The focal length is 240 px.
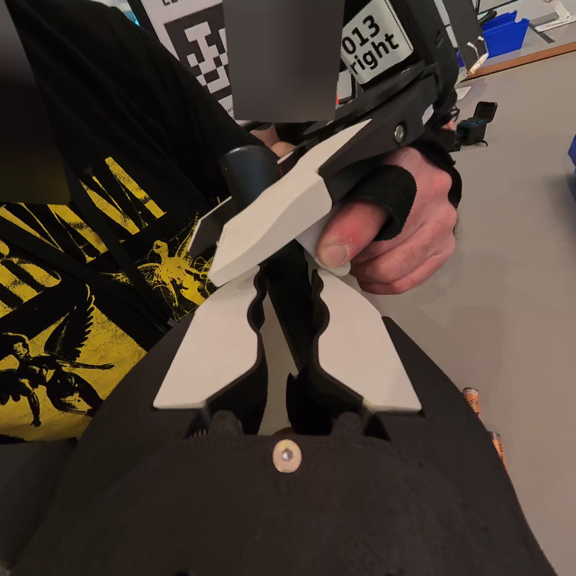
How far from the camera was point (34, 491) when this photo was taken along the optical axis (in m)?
0.244

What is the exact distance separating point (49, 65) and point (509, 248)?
52.2 centimetres

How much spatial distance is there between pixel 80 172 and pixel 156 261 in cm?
10.6

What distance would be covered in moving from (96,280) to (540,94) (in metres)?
1.404

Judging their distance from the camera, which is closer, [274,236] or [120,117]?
[274,236]

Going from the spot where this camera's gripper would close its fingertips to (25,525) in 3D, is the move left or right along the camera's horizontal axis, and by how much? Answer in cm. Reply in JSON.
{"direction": "left", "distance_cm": 24.3}

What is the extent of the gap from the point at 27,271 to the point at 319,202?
0.264 meters

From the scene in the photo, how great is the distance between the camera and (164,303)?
11.48 inches

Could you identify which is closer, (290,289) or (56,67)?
(290,289)

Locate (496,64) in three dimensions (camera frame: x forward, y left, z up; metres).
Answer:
(1.205, -1.040, 1.114)

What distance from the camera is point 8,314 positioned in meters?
0.203

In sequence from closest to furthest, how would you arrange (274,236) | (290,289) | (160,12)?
(274,236) → (290,289) → (160,12)

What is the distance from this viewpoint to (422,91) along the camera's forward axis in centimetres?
10.0

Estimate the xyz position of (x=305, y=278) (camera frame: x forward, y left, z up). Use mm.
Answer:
(127, -9, 5)

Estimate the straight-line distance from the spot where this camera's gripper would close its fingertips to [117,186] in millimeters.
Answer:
231

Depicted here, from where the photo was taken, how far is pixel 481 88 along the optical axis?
3.617ft

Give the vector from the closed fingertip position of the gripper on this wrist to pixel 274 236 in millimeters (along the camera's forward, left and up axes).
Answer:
(-54, 5, 11)

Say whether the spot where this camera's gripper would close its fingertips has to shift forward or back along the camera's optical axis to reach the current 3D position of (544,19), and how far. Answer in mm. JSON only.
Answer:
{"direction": "forward", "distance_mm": 1449}

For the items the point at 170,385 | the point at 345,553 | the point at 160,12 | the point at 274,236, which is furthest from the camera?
the point at 160,12

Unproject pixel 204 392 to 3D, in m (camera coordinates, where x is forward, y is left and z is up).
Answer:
(0.065, 0.023, -0.028)

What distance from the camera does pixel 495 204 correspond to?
1.209ft

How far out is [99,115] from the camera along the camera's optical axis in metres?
0.245

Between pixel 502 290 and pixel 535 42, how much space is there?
194.1 cm

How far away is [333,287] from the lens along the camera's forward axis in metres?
0.110

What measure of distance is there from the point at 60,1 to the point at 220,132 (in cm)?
17.2

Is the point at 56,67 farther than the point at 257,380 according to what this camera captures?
Yes

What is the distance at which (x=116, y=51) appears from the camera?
255 mm
